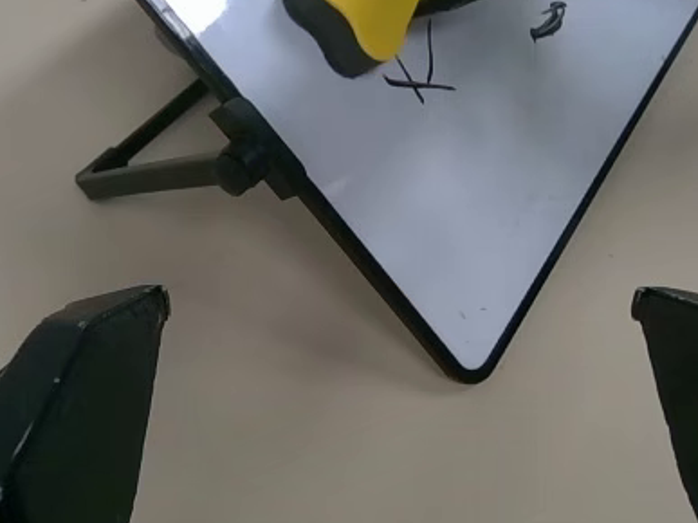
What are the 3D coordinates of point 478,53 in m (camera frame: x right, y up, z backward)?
(0.044, 0.070, -0.240)

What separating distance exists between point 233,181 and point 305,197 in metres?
0.030

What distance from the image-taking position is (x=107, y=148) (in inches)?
9.24

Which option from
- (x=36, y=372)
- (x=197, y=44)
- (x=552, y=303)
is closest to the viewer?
(x=36, y=372)

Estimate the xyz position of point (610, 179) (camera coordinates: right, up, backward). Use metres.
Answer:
(0.105, 0.033, -0.286)

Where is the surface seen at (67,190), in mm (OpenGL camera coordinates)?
(-90, 23, -228)

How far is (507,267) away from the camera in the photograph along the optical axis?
24.1cm

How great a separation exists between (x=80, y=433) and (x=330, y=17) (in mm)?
151

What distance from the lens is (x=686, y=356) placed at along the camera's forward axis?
90 mm

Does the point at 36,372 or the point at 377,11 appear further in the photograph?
the point at 377,11

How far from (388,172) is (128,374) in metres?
0.138

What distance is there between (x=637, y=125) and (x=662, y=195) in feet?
0.121

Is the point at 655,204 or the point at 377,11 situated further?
the point at 655,204

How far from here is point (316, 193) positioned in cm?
19.4

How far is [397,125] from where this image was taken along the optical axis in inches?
8.48

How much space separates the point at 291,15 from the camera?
0.640 feet

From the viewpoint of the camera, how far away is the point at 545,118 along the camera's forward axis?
26.0 centimetres

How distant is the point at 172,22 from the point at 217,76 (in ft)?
0.056

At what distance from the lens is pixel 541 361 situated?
0.240 metres

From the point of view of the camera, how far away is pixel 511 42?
0.250 metres

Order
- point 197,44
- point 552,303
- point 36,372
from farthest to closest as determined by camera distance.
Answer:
1. point 552,303
2. point 197,44
3. point 36,372

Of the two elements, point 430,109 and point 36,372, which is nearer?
point 36,372

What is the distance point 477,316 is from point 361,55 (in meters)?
0.090
